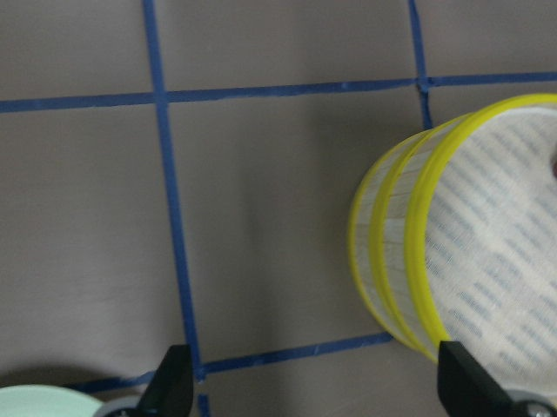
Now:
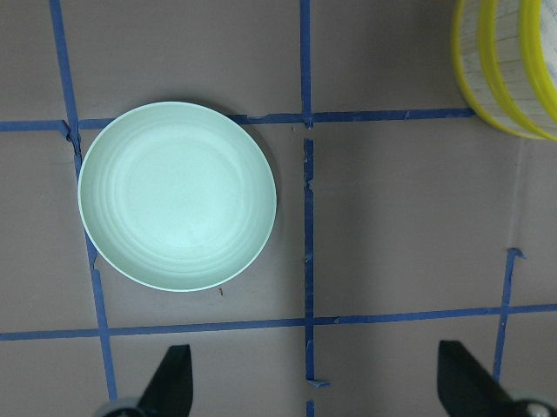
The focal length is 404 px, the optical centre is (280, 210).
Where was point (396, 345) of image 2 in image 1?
out of view
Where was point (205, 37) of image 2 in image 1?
[63, 294]
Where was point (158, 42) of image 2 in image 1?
[3, 305]
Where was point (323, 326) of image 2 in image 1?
out of view
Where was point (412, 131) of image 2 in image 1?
[326, 368]
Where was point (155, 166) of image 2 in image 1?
out of view
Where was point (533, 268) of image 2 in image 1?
out of view
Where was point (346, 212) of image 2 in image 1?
out of view
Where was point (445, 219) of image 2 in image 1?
out of view
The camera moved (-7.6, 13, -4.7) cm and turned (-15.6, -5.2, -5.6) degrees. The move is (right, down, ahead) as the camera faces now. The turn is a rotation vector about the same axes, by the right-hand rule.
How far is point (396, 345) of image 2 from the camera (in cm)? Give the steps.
In image 1: out of view, so can't triangulate
Depth by eye ≈ 49.9 cm
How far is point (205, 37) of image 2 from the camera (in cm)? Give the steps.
In image 1: (63, 294)
Lens distortion: small
Corrected for the turn = (63, 294) rotated by (15.6, 5.2, 5.6) degrees = (109, 163)
Parallax in y = 163 - 37 = 126 px
Pixels from centre = 163 - 210 = -47 px
Depth = (focal length × move down - pixels from centre × move ahead) / parallax = (404 × 13 - (-47) × (-4.7)) / 126 = (5252 - 220.9) / 126 = 5031.1 / 126 = 39.9 cm
